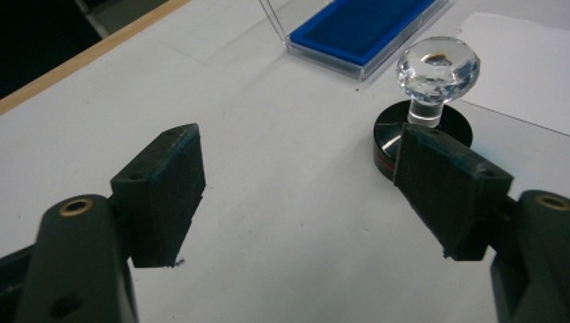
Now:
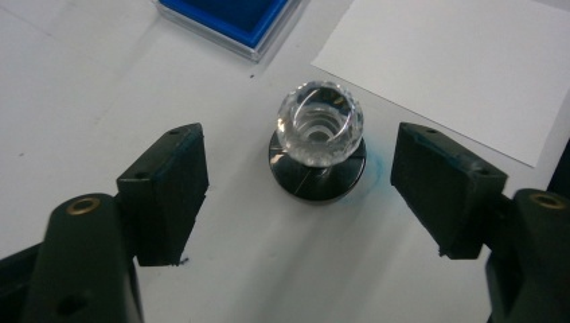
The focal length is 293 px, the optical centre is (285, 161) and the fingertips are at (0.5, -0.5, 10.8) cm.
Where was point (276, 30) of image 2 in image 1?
[384, 56]
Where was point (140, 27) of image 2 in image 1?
[269, 60]
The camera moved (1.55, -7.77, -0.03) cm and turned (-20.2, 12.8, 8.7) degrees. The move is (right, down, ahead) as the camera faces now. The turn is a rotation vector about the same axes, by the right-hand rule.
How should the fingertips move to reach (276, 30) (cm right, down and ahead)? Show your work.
Match in image 1: (384, 56)
Lens distortion: small
With the camera's turn undone = (384, 56) rotated by (20.2, -12.8, -8.7) degrees = (300, -87)
Disparity in y = -87 - 30 = -117 px
Pixels from centre = -87 - 161 = -248 px
Depth = (focal length * move down - pixels from centre * move ahead) / disparity = (293 * (-7.77) - (-248) * (-0.03)) / (-117) = (-2276.61 - 7.44) / (-117) = -2284.05 / (-117) = 19.5 cm
Right of the camera = (x - centre x) * depth / focal length = (276 - 285) * 19.5 / 293 = -0.6 cm
Down from the camera = (y - centre y) * depth / focal length = (30 - 161) * 19.5 / 293 = -8.7 cm
Offset = (right, down, depth) - fingertips = (-0.6, -8.7, 19.5) - (0.5, -0.5, 10.8) = (-1.1, -8.2, 8.7) cm
Between the fingers? no
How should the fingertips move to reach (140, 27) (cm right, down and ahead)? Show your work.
Match in image 1: (269, 60)
Lens distortion: small
With the camera's turn undone = (269, 60) rotated by (20.2, -12.8, -8.7) degrees = (160, -77)
Disparity in y = -77 - 27 = -104 px
Pixels from centre = -77 - 161 = -238 px
Depth = (focal length * move down - pixels from centre * move ahead) / disparity = (293 * (-7.77) - (-238) * (-0.03)) / (-104) = (-2276.61 - 7.14) / (-104) = -2283.75 / (-104) = 22.0 cm
Right of the camera: about -11.0 cm
Down from the camera: about -10.2 cm
Offset = (right, down, depth) - fingertips = (-11.0, -10.2, 22.0) - (0.5, -0.5, 10.8) = (-11.5, -9.7, 11.2) cm
Between the fingers? no
